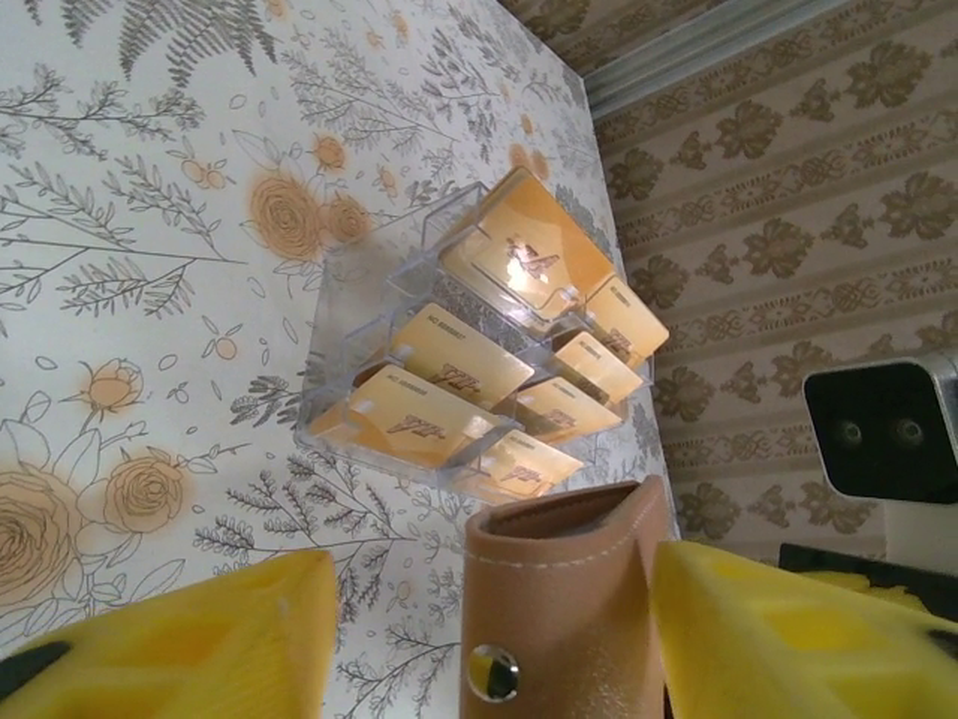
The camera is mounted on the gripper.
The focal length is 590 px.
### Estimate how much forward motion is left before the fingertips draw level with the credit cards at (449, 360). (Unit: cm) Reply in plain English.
Around 18 cm to go.

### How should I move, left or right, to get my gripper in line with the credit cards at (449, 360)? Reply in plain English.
Left!

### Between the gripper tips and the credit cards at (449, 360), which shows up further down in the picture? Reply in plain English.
The gripper tips are further down in the picture.

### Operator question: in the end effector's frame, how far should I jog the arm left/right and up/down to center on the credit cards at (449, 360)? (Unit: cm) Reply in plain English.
You'd move 2 cm left and 5 cm down.

